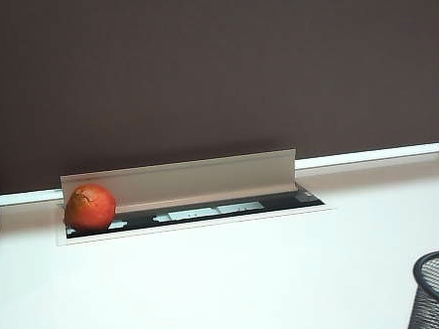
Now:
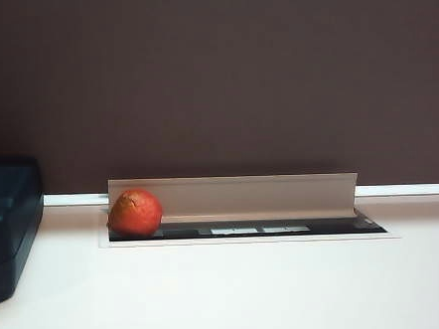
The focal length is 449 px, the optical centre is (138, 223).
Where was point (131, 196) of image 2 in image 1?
[84, 192]
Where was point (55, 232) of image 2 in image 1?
[12, 232]
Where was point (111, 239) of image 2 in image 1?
[69, 235]
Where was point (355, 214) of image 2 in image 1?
[295, 187]
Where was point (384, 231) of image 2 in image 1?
[322, 203]
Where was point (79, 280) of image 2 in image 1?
[40, 282]
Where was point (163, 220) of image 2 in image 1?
[118, 210]
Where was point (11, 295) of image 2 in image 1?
out of view
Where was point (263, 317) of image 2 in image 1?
[213, 300]
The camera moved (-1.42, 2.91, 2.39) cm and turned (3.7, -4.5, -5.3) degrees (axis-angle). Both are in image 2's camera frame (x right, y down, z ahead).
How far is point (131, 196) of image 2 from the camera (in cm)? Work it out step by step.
Match in image 1: (84, 192)
Lens distortion: small
Corrected for the turn = (84, 192) rotated by (-3.7, 4.5, 5.3) degrees = (121, 218)
Disparity in y = 218 - 196 = 22 px
Pixels from centre = 218 - 223 = -5 px
Depth = (focal length × move down - pixels from centre × move ahead) / disparity = (449 × 2.91 - (-5) × 2.39) / 22 = (1306.59 - (-11.95)) / 22 = 1318.54 / 22 = 59.9 cm
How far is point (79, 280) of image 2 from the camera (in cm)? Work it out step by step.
Match in image 1: (40, 282)
Lens distortion: small
Corrected for the turn = (40, 282) rotated by (-3.7, 4.5, 5.3) degrees = (69, 303)
Disparity in y = 303 - 280 = 23 px
Pixels from centre = 303 - 223 = 80 px
Depth = (focal length × move down - pixels from centre × move ahead) / disparity = (449 × 2.91 - 80 × 2.39) / 23 = (1306.59 - 191.2) / 23 = 1115.39 / 23 = 48.5 cm
